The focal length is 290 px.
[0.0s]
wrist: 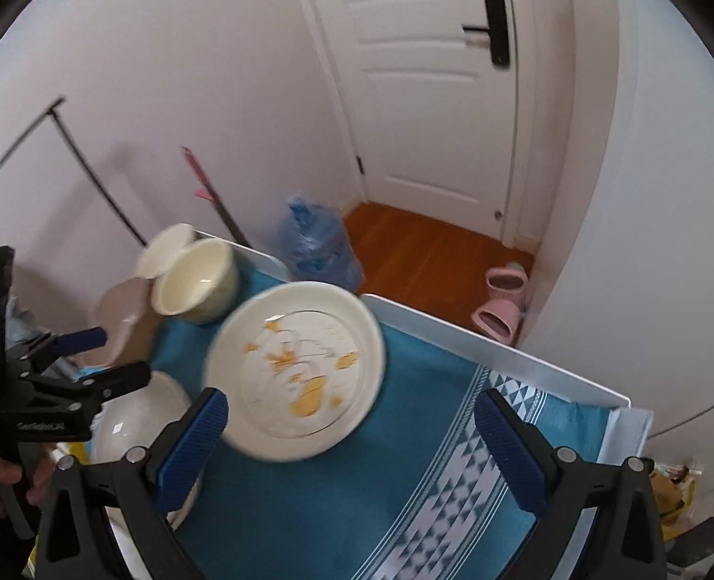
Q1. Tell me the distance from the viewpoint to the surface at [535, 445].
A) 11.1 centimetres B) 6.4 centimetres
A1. B)

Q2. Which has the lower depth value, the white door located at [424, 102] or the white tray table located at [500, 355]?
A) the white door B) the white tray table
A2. B)

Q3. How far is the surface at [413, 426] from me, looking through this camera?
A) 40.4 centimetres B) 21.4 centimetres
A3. B)

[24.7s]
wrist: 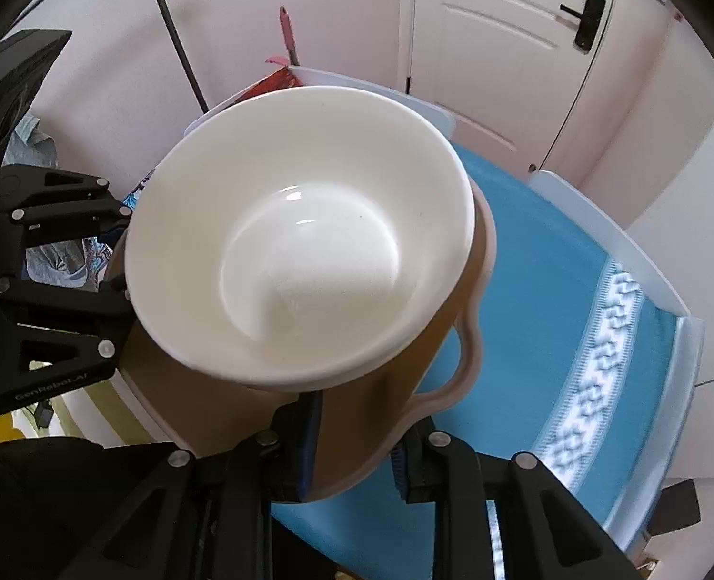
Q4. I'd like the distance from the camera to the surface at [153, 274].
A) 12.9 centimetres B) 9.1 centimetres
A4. B)

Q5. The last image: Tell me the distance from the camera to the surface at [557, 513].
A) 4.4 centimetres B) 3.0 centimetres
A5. A)

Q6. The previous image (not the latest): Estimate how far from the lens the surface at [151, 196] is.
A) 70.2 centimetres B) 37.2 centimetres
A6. A)

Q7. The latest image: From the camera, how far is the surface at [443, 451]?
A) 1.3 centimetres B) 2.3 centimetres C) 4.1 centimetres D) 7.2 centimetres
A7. D)

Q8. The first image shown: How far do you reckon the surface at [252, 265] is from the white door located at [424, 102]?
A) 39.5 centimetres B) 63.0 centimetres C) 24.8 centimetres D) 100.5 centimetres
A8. D)

